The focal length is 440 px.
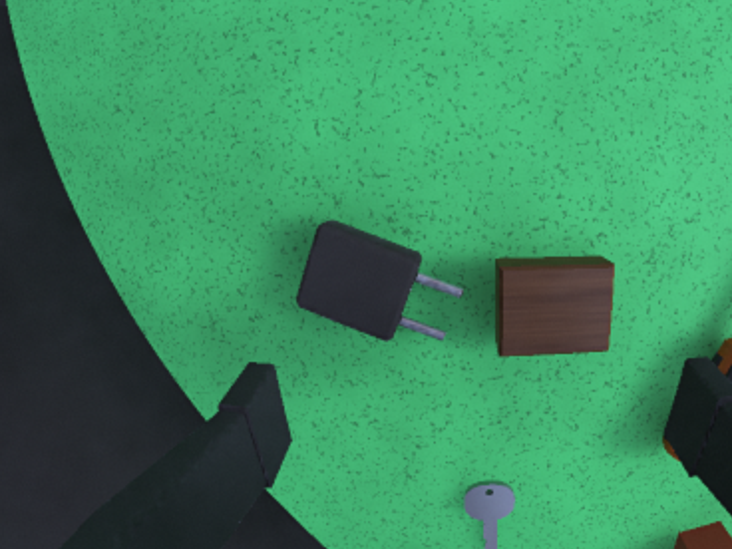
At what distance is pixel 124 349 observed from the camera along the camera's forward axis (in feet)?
1.860

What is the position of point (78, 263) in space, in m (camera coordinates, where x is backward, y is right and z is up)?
(-0.565, -0.436, 0.011)

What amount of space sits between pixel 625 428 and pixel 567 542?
80 millimetres

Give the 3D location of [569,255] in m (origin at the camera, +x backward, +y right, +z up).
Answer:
(-0.161, 0.081, 0.007)

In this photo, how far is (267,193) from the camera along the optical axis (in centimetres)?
18.1

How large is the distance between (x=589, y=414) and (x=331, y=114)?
0.173m

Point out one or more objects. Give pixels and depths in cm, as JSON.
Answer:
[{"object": "block", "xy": [553, 305], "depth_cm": 14.7}, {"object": "plug", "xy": [365, 281], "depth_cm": 16.3}]

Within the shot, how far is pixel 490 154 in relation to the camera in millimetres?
159

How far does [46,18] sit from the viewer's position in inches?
7.52

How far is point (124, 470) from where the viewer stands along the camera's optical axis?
452 millimetres

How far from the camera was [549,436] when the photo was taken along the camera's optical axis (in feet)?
0.588

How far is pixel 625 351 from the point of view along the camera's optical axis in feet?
0.537

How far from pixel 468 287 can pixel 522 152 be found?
58 millimetres

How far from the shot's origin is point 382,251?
0.522 feet
